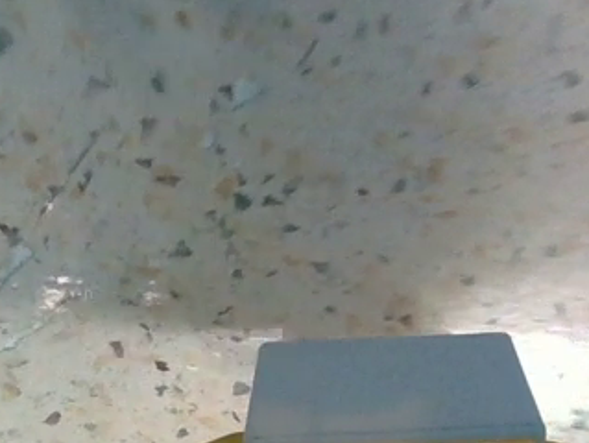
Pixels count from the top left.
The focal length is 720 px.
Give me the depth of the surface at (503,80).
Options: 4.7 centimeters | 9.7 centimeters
9.7 centimeters
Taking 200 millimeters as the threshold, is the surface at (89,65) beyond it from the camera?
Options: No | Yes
No
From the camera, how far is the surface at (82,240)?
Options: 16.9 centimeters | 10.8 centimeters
10.8 centimeters
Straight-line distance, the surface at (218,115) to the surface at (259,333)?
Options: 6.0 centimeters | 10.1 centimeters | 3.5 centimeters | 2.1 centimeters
3.5 centimeters
